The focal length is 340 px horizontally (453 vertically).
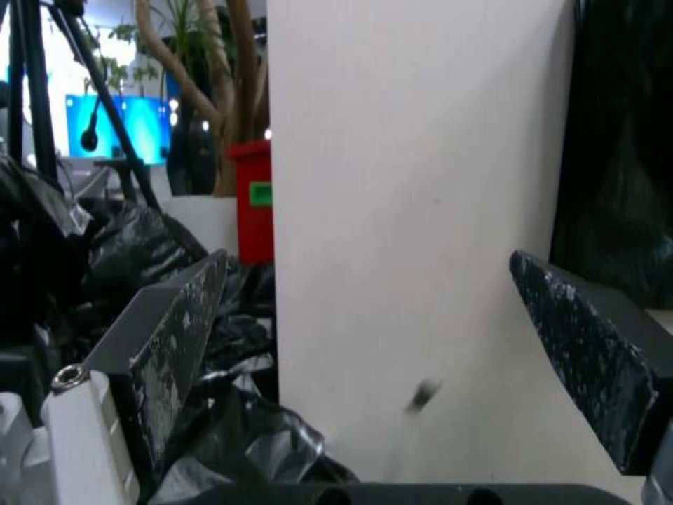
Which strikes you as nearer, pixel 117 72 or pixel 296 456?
pixel 296 456

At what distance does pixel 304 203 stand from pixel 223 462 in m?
0.314

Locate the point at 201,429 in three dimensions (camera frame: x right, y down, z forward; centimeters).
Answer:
(-17.9, 17.8, 45.8)

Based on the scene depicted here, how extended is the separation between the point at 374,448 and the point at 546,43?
0.521m

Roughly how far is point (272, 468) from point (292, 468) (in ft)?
0.088

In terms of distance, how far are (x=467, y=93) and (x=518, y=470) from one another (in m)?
0.425

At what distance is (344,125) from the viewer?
549 millimetres

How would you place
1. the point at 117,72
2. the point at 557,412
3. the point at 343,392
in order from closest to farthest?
the point at 557,412, the point at 343,392, the point at 117,72

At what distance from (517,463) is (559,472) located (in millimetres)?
54

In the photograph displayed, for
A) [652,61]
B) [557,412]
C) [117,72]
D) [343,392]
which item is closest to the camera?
[652,61]

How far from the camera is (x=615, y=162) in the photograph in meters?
0.394

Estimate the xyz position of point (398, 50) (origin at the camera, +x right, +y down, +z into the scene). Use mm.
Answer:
(94, -226, 512)

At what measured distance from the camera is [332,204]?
22.30 inches

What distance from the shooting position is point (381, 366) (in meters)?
0.565

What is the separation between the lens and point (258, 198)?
75.6cm

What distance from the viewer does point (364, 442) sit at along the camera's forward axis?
0.587 meters

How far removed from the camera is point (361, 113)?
53.9cm

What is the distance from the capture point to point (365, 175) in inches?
21.45

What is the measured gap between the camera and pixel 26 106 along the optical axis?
2.538 feet

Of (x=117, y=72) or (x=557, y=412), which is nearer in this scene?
(x=557, y=412)

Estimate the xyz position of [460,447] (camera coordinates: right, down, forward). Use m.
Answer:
(0.196, 0.231, 0.537)

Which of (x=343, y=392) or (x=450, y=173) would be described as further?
(x=343, y=392)

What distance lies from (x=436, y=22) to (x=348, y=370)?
0.427m
